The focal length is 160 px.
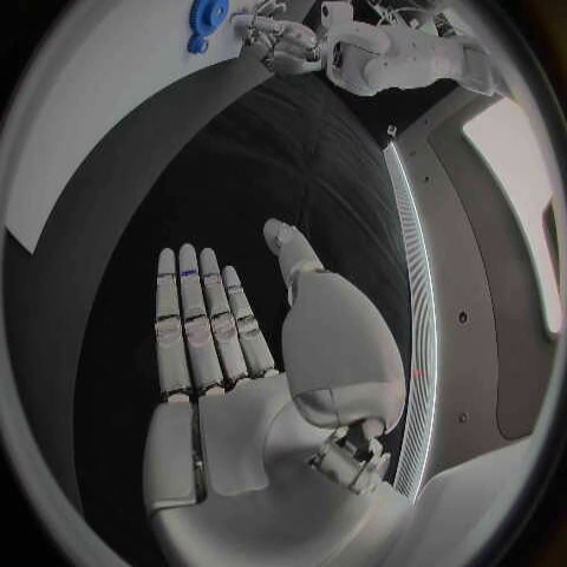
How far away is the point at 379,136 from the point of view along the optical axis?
5.748 feet

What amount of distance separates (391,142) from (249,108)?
2370 mm

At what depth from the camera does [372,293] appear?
3.031 feet

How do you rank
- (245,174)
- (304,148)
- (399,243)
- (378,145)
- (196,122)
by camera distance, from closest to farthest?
(196,122) < (245,174) < (304,148) < (399,243) < (378,145)

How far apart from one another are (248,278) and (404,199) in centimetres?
215.4

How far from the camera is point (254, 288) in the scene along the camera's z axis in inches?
21.75

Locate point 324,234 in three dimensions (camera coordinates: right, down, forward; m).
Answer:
(0.235, -0.205, 0.790)

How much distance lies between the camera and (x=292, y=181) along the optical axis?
75.4 cm

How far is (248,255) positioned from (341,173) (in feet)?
3.08

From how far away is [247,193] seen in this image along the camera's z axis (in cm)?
61.4

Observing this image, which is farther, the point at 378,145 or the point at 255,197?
the point at 378,145

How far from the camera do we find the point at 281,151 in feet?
2.52

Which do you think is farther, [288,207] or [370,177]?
[370,177]

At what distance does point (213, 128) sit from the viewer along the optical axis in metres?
0.59

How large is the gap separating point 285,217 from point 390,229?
1206mm

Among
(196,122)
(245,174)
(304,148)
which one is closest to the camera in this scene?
(196,122)

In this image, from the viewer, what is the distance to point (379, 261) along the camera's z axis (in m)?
1.04

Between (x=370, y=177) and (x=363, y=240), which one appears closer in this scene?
(x=363, y=240)

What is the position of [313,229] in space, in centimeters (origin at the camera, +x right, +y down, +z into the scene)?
(17.2, -21.5, 76.0)

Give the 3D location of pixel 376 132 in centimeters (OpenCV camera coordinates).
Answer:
(148.3, -184.2, 173.5)

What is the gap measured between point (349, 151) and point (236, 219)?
1278 mm

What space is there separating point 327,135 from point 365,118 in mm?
1405

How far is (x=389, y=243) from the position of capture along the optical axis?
1.19 m
